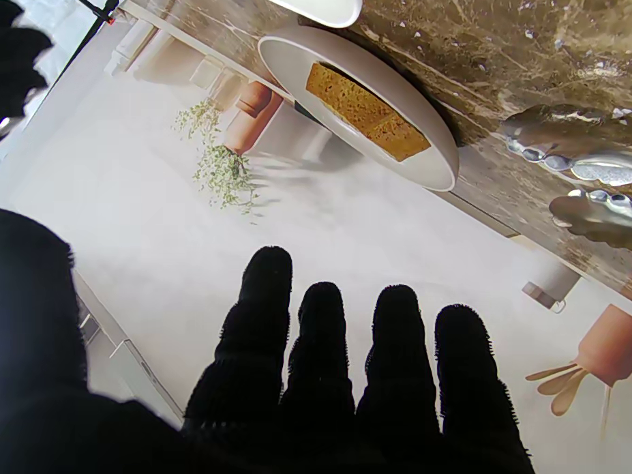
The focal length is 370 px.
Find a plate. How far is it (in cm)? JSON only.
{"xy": [301, 45], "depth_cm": 29.2}
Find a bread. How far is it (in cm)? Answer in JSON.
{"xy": [365, 112], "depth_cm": 31.2}
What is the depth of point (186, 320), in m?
0.785
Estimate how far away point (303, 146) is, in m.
0.761
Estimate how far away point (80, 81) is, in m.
1.027
